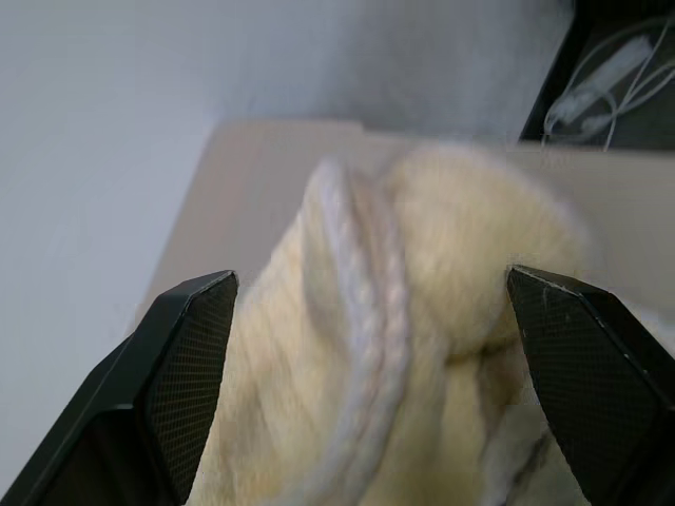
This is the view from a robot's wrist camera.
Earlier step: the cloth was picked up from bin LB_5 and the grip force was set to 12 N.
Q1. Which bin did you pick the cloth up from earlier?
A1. Bin LB_5

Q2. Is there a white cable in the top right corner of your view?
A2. Yes, there is.

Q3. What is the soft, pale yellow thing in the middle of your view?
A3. It looks like a crumpled towel or similar fluffy cloth.

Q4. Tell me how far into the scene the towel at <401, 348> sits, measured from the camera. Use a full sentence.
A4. The towel at <401, 348> appears at a camera distance of 9.1 centimetres.

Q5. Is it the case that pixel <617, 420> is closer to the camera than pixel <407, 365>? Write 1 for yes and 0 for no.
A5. 1

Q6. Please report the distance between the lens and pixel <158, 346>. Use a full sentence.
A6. Pixel <158, 346> lies at roughly 6.6 centimetres from the camera.

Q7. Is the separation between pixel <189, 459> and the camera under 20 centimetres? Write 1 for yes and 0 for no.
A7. 1

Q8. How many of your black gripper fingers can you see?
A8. Two

